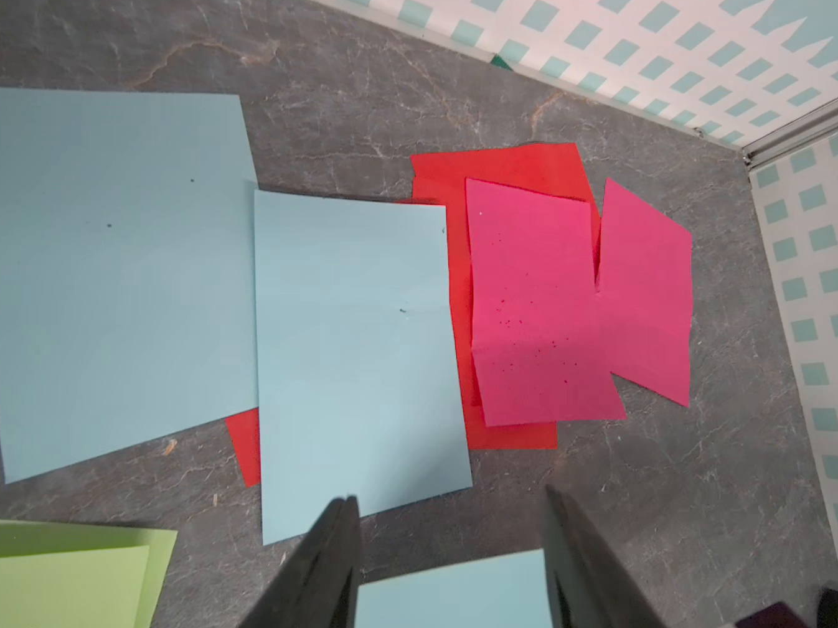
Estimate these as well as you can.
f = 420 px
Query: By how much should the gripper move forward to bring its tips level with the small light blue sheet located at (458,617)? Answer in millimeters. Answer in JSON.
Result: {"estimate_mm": 101}
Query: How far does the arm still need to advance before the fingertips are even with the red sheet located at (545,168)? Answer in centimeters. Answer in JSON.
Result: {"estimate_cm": 37.8}
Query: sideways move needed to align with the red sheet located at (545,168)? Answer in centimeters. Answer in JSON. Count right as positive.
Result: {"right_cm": 10.4}
